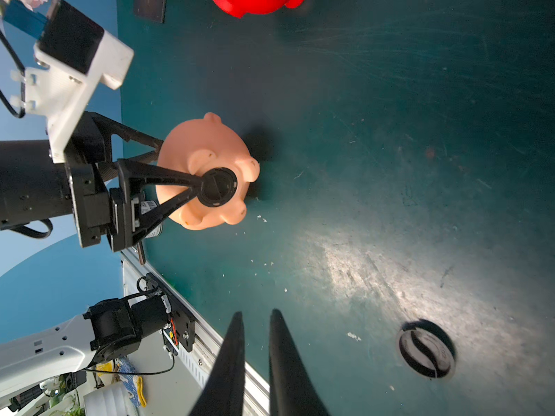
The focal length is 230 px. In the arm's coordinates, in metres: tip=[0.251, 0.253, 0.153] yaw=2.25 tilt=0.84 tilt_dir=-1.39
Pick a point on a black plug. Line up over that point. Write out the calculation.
Black plug: pixel (217, 188)
Where the gripper would land: (372, 251)
Gap right in the picture ≈ -0.121 m
Gap up in the picture ≈ 0.048 m
Picture right, in the arm's axes = (cos(yaw), sin(yaw)) = (cos(2.25), sin(2.25)) = (-0.628, 0.778)
Picture up, in the arm's axes = (-sin(yaw), cos(yaw)) = (-0.778, -0.628)
Move = gap right * picture right + gap up * picture up = -0.121 * (-0.628, 0.778) + 0.048 * (-0.778, -0.628) = (0.039, -0.124) m
New position = tip + move = (0.251, 0.253) + (0.039, -0.124) = (0.290, 0.129) m
Length of the move = sqrt(0.039^2 + (-0.124)^2) = 0.130 m
Lined up to begin with (within 0.02 m)? 0.130 >= 0.02, so no
